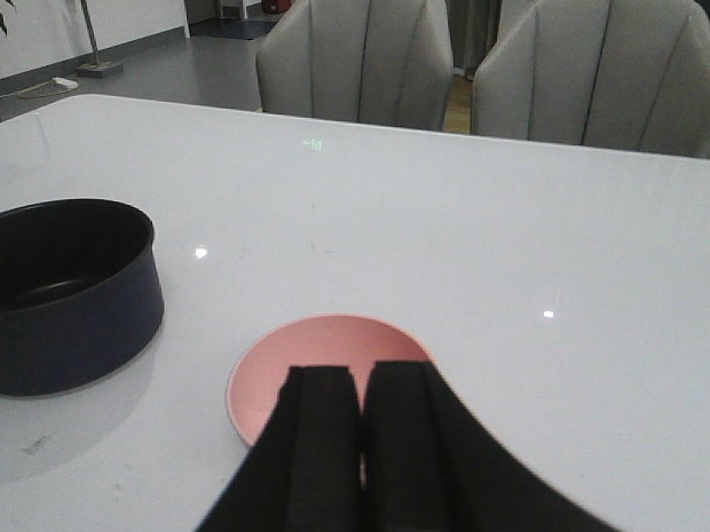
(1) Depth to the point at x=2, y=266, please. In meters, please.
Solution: roughly 0.492 meters
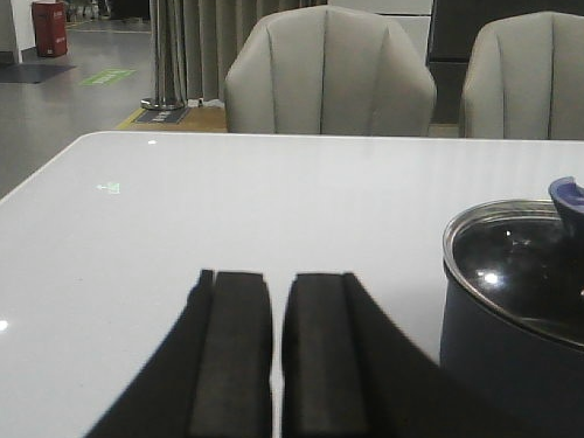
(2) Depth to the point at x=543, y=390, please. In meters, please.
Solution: roughly 0.316 meters
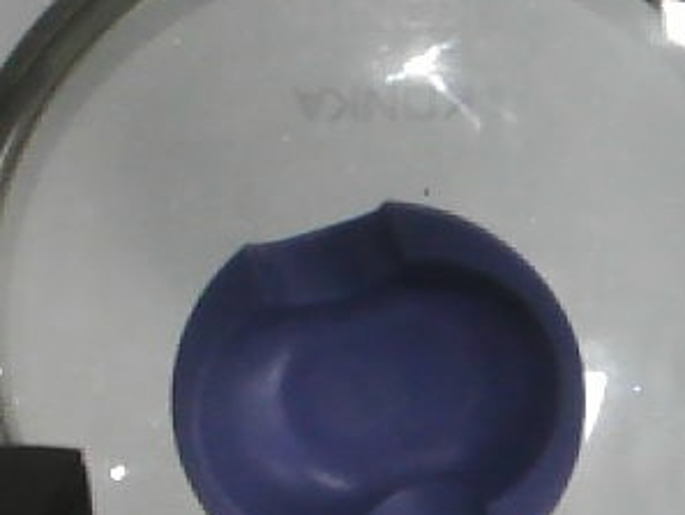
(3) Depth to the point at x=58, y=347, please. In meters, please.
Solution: roughly 0.231 meters
